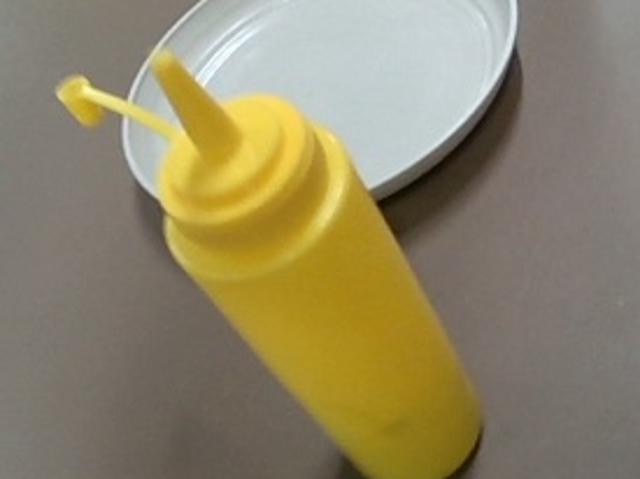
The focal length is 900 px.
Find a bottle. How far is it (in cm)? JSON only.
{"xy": [273, 224], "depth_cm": 19.6}
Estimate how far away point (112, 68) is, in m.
0.527
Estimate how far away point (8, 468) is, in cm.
35.7
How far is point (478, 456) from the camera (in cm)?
29.6
